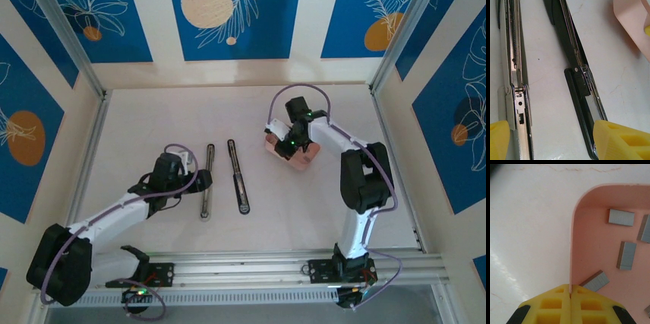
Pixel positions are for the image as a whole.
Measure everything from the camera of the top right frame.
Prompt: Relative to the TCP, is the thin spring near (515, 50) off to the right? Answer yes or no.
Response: no

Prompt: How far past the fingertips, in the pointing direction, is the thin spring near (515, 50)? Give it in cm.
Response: 8.6

